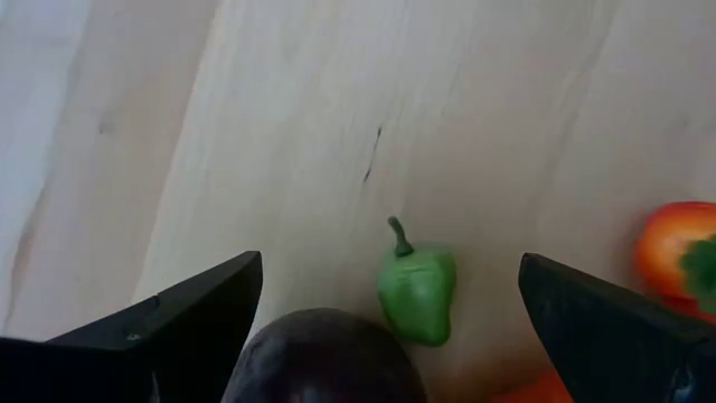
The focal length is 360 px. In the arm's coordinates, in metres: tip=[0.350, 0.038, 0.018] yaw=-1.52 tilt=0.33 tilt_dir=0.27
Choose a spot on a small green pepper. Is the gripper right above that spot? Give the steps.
Small green pepper: at (416, 293)
Where the gripper would land: (394, 263)
Error right in the picture ≈ 0.007 m
Error up in the picture ≈ -0.009 m
Picture right, in the arm's axes = (cos(yaw), sin(yaw)) = (cos(-1.52), sin(-1.52)) = (0.051, -0.999)
Picture up, in the arm's axes = (-sin(yaw), cos(yaw)) = (0.999, 0.051)
Move = error right · picture right + error up · picture up = 0.007 · (0.051, -0.999) + (-0.009) · (0.999, 0.051) = (-0.009, -0.007) m
Goal = tip + move = (0.350, 0.038) + (-0.009, -0.007) = (0.341, 0.031) m
Length of the move = √((-0.009)² + (-0.007)²) = 0.011 m
Lined up (within 0.02 m)? 0.011 < 0.02, so yes
